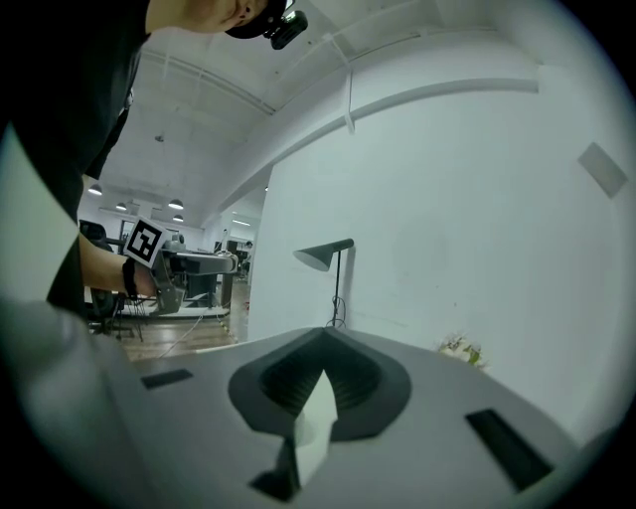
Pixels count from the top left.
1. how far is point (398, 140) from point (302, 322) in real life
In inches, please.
46.3 inches
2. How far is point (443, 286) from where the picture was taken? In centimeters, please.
45.4 centimeters
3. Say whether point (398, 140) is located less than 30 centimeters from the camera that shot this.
No
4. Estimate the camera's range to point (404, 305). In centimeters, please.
53.7 centimeters
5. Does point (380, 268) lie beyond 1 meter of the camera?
No
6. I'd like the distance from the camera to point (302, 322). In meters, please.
0.883 meters
